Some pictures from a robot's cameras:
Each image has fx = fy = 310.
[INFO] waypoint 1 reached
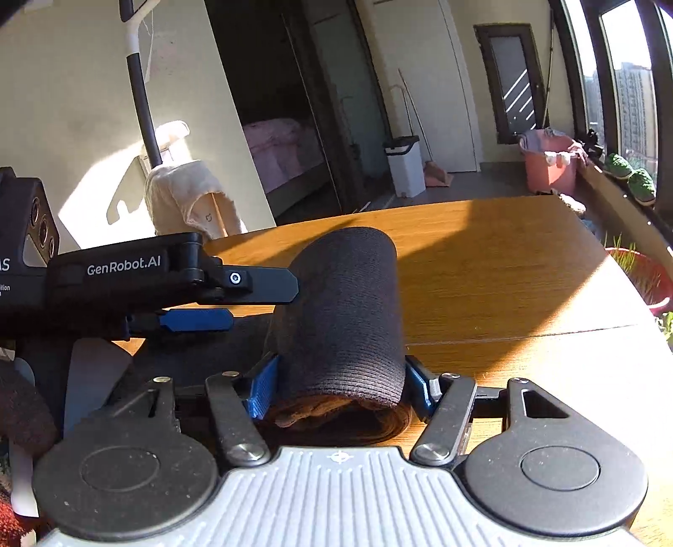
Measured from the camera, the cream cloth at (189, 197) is 49.4 centimeters away.
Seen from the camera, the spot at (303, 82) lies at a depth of 148.5 centimeters.
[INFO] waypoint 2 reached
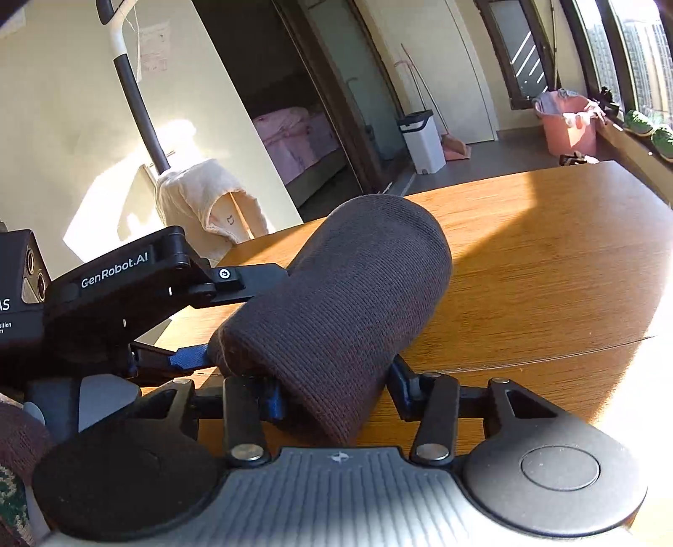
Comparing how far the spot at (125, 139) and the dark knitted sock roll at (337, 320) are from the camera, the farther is the spot at (125, 139).
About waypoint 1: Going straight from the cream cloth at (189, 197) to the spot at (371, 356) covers 50.4 centimeters.
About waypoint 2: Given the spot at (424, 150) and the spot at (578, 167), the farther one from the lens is the spot at (424, 150).
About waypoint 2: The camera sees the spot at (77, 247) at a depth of 49.1 centimeters.
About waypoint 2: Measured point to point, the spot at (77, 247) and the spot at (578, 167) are 88.9 centimeters apart.
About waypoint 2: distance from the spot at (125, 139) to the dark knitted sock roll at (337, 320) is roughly 77.2 centimeters
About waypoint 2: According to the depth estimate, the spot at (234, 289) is 15.1 centimeters from the camera.
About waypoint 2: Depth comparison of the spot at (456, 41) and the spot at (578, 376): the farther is the spot at (456, 41).
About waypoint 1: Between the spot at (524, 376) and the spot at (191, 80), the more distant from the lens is the spot at (191, 80).
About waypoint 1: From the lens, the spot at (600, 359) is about 15.4 centimeters away.
